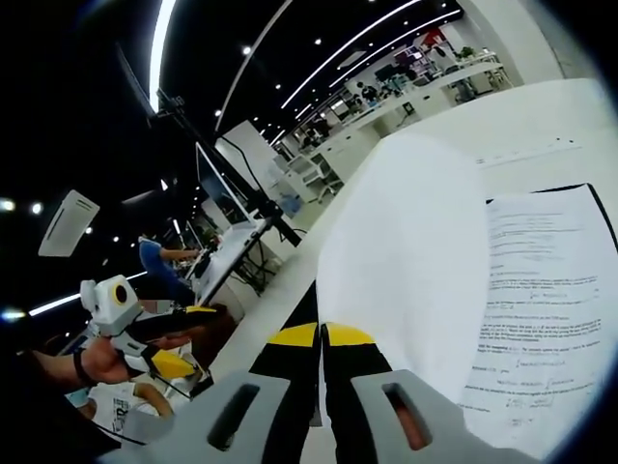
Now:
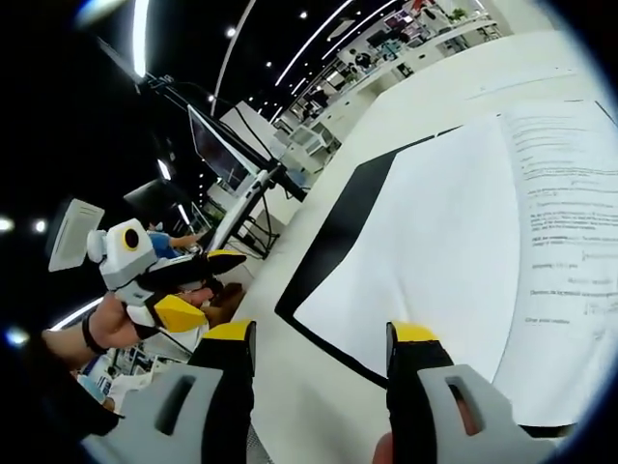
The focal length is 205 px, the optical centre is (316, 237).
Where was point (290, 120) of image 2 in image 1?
[290, 144]
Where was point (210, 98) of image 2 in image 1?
[217, 113]
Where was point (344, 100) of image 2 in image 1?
[345, 133]
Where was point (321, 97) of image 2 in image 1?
[323, 126]
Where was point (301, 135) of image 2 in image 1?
[300, 164]
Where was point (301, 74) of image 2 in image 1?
[308, 100]
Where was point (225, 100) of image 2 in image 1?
[231, 116]
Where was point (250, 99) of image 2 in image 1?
[255, 118]
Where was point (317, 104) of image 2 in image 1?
[319, 132]
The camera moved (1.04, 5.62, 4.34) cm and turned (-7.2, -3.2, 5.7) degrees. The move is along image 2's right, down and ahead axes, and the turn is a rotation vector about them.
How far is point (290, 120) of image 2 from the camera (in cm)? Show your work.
Same point in image 1: (290, 144)
Lens distortion: too large to triangulate
Depth by eye ≈ 476.8 cm
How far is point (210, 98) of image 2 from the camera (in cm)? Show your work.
Same point in image 1: (217, 113)
Lens distortion: too large to triangulate
Depth by eye ≈ 290.2 cm
